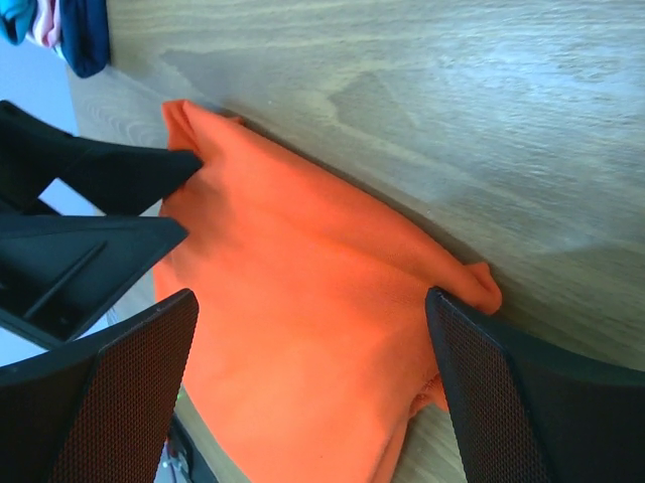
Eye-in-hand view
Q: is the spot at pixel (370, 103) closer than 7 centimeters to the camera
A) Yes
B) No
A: B) No
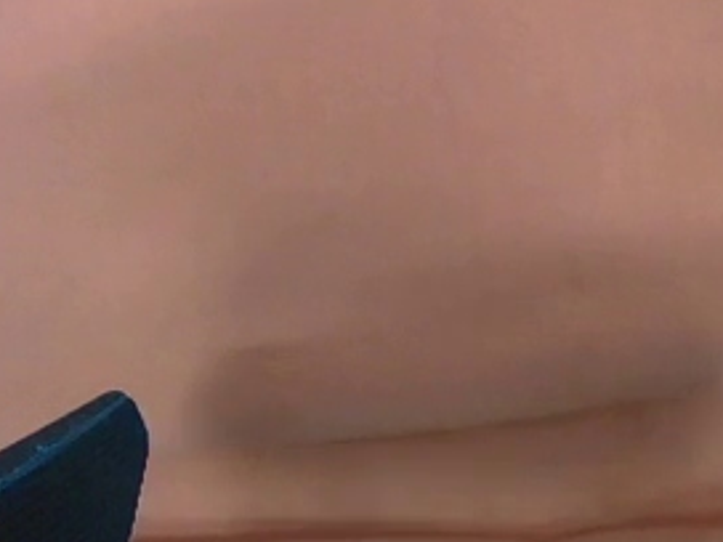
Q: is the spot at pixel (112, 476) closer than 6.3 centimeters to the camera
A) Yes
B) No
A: B) No
